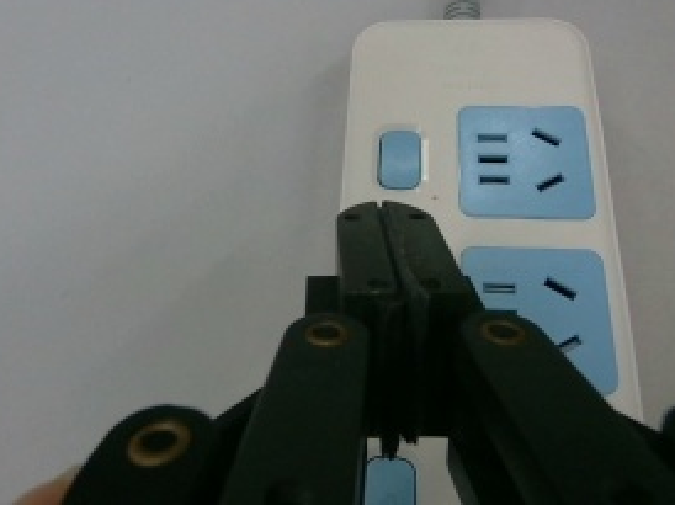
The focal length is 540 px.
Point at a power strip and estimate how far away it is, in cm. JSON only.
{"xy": [474, 139], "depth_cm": 15.1}
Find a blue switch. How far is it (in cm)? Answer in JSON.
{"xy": [400, 141], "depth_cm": 15.4}
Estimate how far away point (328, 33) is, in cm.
21.0
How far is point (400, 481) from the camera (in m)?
0.097
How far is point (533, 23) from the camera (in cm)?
16.6
